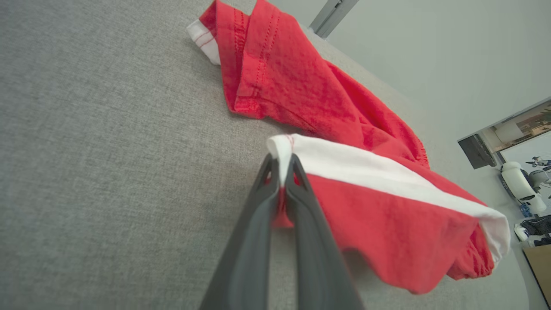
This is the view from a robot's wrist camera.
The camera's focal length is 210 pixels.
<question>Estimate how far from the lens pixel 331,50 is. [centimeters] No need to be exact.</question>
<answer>35 centimeters.</answer>
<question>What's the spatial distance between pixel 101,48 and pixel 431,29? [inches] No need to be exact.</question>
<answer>36 inches.</answer>
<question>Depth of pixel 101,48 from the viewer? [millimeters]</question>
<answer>132 millimeters.</answer>
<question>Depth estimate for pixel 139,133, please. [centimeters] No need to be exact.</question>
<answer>12 centimeters.</answer>
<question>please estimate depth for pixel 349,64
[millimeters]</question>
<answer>352 millimeters.</answer>
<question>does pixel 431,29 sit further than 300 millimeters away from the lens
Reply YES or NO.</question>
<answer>YES.</answer>
